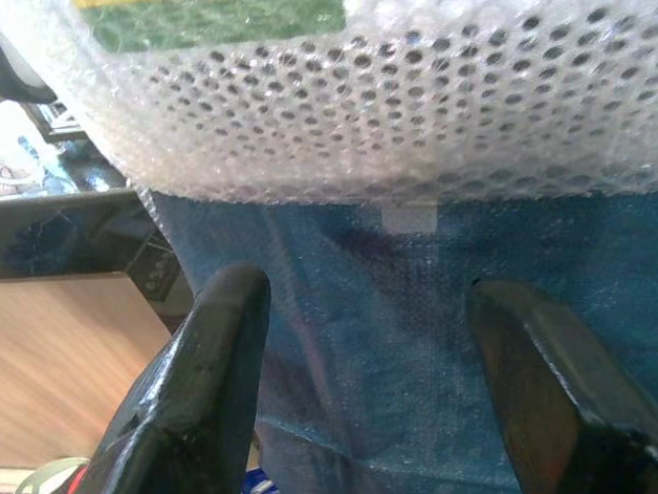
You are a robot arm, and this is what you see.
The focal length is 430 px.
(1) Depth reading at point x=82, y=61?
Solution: around 0.151 m
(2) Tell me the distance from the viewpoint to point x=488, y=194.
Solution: around 0.159 m
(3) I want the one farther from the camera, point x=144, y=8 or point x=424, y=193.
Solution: point x=424, y=193
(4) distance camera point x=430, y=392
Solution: around 0.254 m
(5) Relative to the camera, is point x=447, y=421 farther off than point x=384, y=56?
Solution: yes
